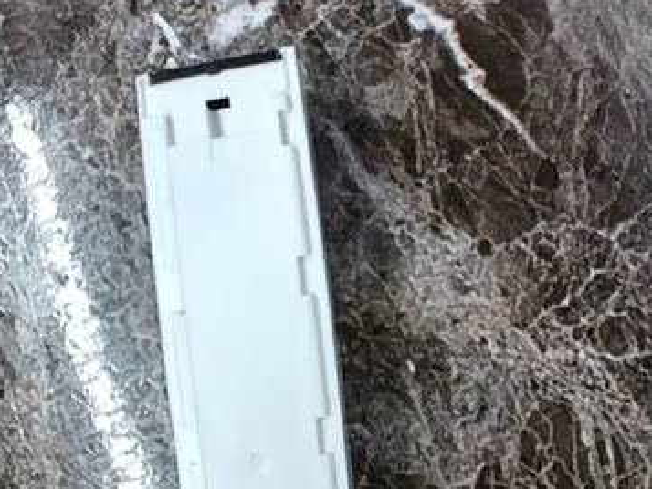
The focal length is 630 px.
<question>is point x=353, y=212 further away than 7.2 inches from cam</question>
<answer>no</answer>
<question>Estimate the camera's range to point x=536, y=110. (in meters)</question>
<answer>approx. 0.127 meters</answer>
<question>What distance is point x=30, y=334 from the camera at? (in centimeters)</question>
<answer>approx. 12.6 centimeters</answer>
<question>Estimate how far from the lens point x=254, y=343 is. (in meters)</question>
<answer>approx. 0.100 meters</answer>
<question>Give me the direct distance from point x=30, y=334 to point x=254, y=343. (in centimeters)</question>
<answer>approx. 5.9 centimeters</answer>
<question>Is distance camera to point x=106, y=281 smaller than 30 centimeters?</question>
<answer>yes</answer>
